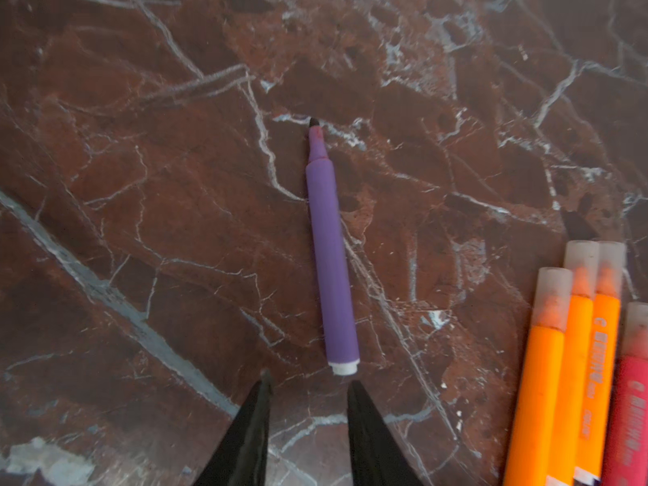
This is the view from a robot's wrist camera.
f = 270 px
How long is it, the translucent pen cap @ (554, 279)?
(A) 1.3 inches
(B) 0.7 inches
A

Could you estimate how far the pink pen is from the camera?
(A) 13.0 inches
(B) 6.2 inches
B

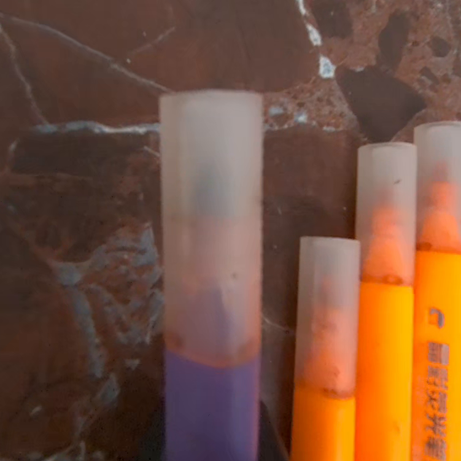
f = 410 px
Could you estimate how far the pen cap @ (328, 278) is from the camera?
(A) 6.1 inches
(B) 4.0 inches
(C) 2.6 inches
B

